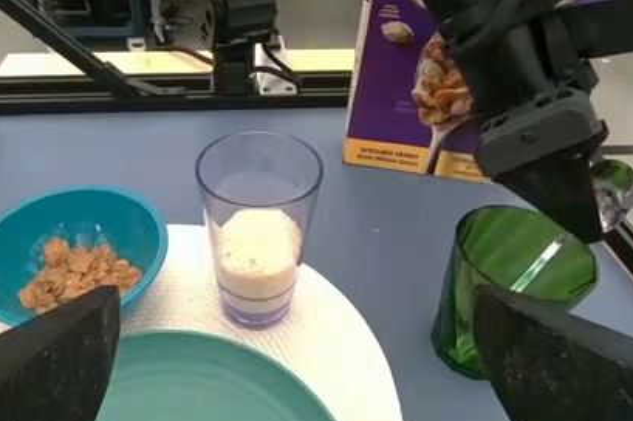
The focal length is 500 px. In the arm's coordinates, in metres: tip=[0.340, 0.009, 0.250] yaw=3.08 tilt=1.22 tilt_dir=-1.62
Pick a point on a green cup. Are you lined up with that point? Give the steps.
Green cup: at (516, 253)
Spot straight below the gripper: below the picture
Gap right in the picture ~ 0.185 m
Gap up in the picture ~ 0.190 m
Picture right, in the arm's axes = (cos(yaw), sin(yaw)) = (cos(3.08), sin(3.08)) = (-0.998, 0.062)
Picture up, in the arm's axes = (-sin(yaw), cos(yaw)) = (-0.062, -0.998)
Move = gap right * picture right + gap up * picture up = 0.185 * (-0.998, 0.062) + 0.190 * (-0.062, -0.998) = (-0.196, -0.178) m
Goal = tip + move = (0.340, 0.009) + (-0.196, -0.178) = (0.144, -0.169) m
Distance to move = sqrt((-0.196)**2 + (-0.178)**2) = 0.265 m
Lined up (within 0.02 m)? 0.265 >= 0.02, so no
